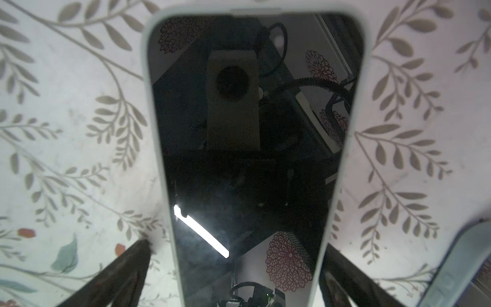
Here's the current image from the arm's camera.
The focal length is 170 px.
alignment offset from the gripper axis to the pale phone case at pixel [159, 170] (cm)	left 3.3 and up 4.4
